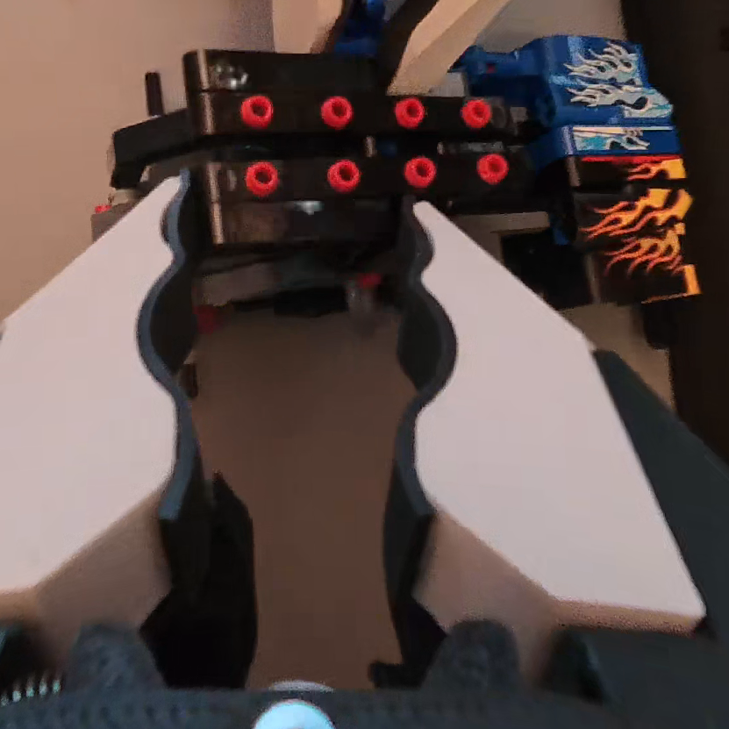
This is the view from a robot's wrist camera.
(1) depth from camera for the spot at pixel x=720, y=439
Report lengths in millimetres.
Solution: 251 millimetres
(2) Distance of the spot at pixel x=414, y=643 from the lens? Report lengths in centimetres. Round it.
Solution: 22 centimetres
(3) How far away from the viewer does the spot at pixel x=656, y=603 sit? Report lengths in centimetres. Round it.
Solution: 7 centimetres
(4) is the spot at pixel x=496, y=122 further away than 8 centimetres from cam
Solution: yep
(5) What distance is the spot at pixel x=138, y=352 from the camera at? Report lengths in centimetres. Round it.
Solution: 9 centimetres
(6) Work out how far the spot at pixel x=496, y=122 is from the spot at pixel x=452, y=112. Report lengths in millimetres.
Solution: 11 millimetres
